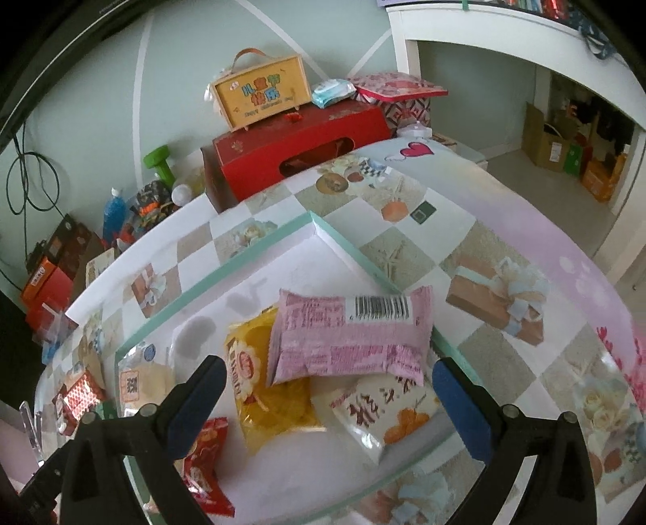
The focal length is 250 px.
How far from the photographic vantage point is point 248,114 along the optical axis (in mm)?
436

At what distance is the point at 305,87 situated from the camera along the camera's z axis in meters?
0.435

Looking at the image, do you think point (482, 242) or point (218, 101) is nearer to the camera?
point (482, 242)

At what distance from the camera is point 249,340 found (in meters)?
0.159

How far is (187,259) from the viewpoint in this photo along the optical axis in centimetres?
30.0

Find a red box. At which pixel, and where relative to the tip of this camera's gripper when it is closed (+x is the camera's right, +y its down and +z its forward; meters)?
[298,149], offset (-0.052, -0.281, 0.269)

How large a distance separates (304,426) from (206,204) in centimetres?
34.4

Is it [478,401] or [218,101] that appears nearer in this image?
[478,401]

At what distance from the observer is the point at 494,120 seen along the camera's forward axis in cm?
82.2

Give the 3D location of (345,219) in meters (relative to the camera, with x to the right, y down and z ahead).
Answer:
(0.021, -0.075, 0.275)

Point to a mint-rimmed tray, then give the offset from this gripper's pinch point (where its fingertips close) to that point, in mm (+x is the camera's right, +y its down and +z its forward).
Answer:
[258,250], offset (-72, -72, 121)

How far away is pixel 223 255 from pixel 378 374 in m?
0.230

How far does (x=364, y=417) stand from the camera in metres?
0.141

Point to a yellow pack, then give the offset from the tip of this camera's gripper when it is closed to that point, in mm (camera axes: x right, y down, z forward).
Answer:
(265, 391), offset (-40, 30, 13)

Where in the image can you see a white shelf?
(513,28)

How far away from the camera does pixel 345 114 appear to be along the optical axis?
397mm

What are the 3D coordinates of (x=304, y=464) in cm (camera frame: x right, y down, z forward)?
(-1.7, 13.2, 14.7)

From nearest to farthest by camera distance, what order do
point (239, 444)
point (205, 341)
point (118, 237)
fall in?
point (239, 444)
point (205, 341)
point (118, 237)

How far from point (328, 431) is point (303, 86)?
0.626 meters

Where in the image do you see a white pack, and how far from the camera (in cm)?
(384, 411), 14.1 cm

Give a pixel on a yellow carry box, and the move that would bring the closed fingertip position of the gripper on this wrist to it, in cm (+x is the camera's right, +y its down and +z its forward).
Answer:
(263, 93), offset (-14.1, -45.4, 28.1)

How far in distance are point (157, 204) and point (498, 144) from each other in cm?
153.4

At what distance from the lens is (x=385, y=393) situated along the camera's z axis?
14.8 cm
